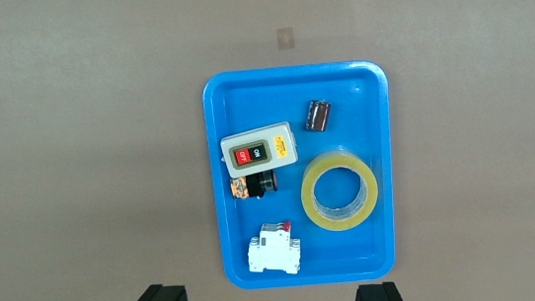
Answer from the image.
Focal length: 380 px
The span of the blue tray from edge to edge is 26.2 centimeters.
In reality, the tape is 10.8 centimeters wide.
